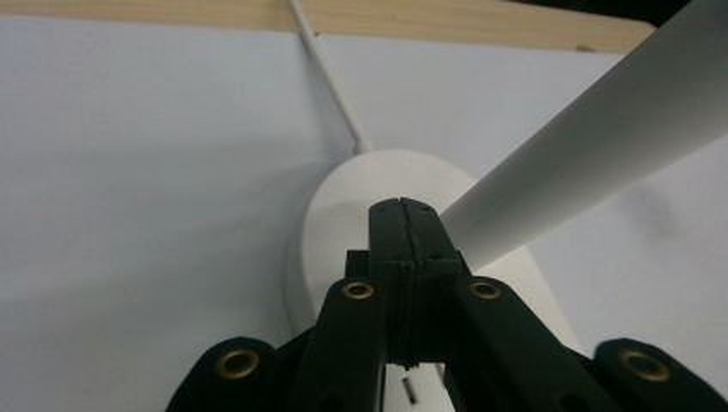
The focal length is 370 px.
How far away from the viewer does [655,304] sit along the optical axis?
22.6cm

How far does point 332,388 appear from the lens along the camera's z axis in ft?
0.163

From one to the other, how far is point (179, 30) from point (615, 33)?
503 mm

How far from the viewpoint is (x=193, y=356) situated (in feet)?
0.415

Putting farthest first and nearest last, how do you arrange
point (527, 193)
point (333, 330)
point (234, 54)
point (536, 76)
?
1. point (536, 76)
2. point (234, 54)
3. point (527, 193)
4. point (333, 330)

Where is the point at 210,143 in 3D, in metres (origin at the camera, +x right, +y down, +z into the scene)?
(-0.068, -0.028, 0.165)

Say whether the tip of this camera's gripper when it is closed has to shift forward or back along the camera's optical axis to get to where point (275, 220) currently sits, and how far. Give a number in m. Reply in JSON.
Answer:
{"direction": "forward", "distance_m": 0.046}

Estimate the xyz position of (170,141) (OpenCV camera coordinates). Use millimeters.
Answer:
(-83, -28, 158)

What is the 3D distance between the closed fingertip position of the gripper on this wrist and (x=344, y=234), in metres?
0.025

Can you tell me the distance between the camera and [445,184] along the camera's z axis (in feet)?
0.526

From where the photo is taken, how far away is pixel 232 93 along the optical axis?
0.181 meters

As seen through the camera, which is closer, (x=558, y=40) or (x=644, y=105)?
(x=644, y=105)

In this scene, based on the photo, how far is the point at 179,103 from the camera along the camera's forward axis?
16.8 cm

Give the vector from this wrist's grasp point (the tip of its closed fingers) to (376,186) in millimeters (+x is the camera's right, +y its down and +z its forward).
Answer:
(-5, -15, 34)

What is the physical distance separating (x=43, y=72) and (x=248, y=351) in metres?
0.166

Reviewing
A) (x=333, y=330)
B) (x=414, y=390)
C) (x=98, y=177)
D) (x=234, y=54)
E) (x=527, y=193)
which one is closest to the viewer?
(x=333, y=330)

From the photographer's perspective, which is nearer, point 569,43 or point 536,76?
point 536,76

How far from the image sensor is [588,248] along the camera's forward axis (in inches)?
8.93

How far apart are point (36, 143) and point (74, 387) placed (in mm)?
90

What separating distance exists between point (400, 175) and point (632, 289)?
0.578 feet

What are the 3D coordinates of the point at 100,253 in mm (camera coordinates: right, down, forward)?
(-93, 16, 130)

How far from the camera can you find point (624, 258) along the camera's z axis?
0.235m

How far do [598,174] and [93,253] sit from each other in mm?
154

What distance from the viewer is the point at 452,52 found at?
0.878ft

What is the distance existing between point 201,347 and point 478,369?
0.337 feet

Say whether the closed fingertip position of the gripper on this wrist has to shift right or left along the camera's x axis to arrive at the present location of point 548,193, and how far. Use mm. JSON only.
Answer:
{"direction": "right", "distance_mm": 33}
